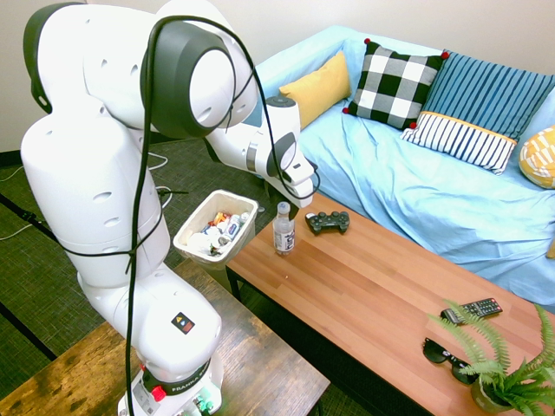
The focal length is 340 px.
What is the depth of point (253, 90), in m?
0.474
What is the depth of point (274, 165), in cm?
67.6
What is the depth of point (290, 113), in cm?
69.7
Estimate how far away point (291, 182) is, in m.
0.781
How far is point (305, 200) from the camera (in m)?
0.821
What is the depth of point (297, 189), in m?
0.792
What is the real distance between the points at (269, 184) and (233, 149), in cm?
25.6
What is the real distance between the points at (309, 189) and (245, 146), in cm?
20.7
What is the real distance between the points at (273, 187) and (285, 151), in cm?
27.4
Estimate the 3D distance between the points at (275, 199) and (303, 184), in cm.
20.3
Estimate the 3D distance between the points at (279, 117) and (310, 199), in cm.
23.3
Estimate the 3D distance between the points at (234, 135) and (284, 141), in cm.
10.4
